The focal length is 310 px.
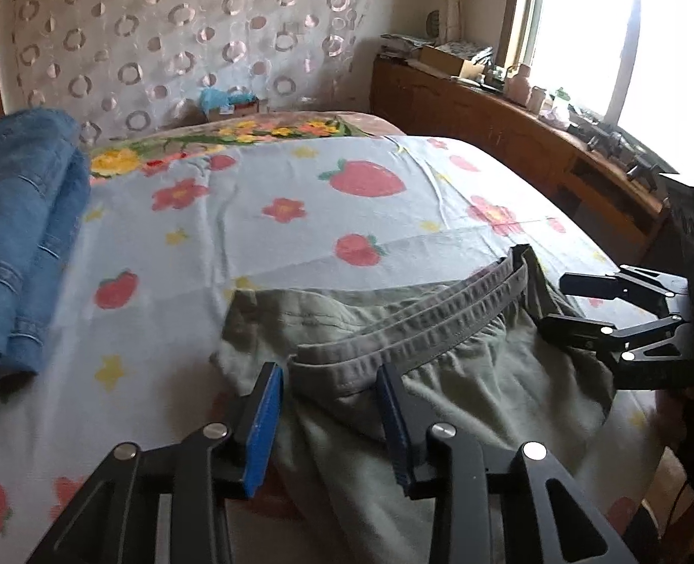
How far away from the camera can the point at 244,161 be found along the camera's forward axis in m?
0.30

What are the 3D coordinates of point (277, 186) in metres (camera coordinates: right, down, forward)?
(-0.061, -0.085, 0.264)

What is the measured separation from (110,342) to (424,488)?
0.561 ft

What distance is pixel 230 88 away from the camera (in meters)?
1.53

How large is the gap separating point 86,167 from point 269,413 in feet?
1.07

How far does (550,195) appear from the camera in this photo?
3.640ft

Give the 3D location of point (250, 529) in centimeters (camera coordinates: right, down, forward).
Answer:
(-3.7, 9.8, 9.0)

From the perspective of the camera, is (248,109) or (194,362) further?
(248,109)

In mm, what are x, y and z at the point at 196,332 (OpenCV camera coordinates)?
(-81, 27, 152)

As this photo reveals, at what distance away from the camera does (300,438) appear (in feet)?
0.36

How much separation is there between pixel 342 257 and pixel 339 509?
154 mm

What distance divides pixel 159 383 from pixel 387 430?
112mm

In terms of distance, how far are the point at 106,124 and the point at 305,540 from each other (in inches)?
82.70

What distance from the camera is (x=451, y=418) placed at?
0.12m

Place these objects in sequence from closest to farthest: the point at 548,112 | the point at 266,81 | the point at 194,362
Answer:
the point at 194,362 < the point at 548,112 < the point at 266,81

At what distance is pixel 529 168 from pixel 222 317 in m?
1.44

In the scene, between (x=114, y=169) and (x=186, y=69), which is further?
(x=186, y=69)

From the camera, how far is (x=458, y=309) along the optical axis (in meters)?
0.15

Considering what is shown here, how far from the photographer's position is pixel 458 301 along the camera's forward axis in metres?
0.15

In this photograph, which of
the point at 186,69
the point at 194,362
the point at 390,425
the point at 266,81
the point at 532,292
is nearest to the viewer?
the point at 390,425

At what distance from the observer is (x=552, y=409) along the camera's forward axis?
130 millimetres

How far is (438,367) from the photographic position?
0.438 ft

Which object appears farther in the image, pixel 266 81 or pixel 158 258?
pixel 266 81
